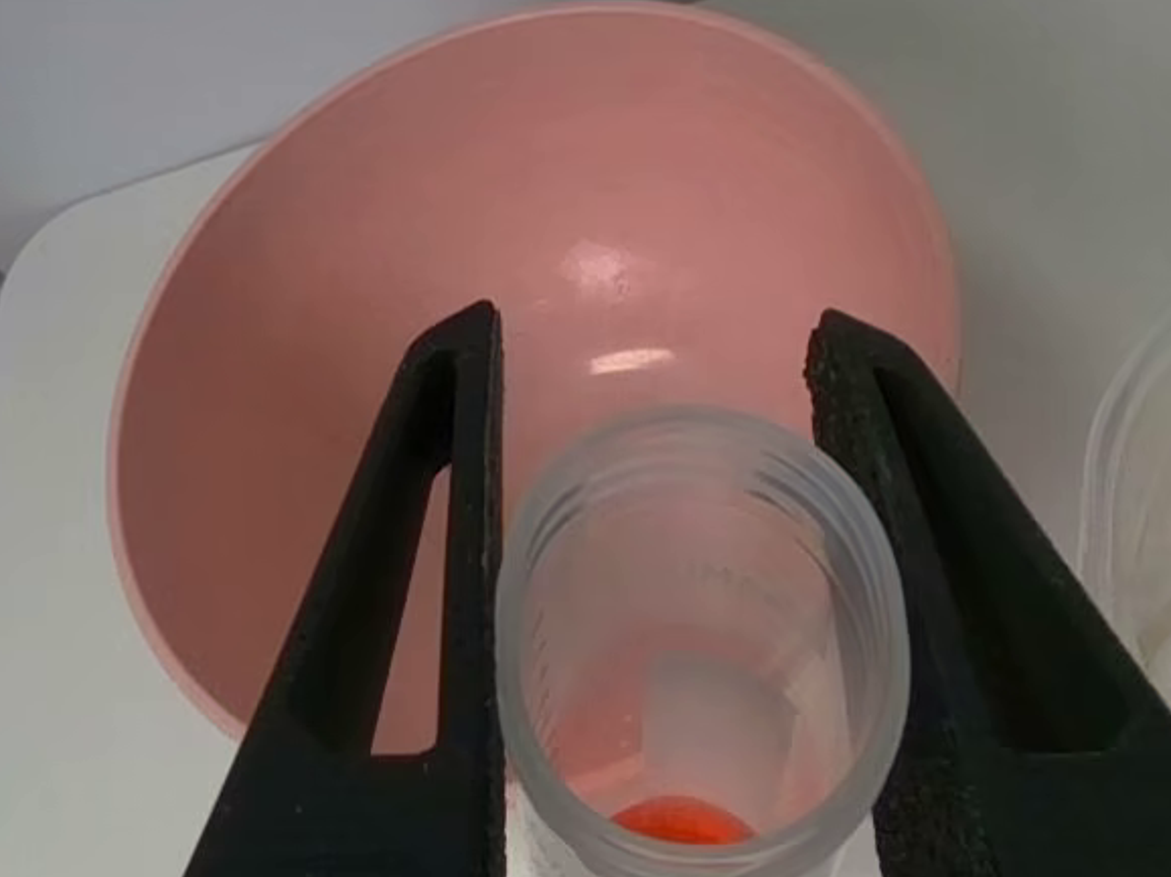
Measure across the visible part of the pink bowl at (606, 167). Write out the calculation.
Physical size ~ 14.7 cm
Edges: (113, 493), (879, 117)
Size in pixels = sqrt((879 - 113)**2 + (493 - 117)**2) = 853 px
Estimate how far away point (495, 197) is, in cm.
27.6
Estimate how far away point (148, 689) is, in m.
0.306
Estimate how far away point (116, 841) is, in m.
0.293
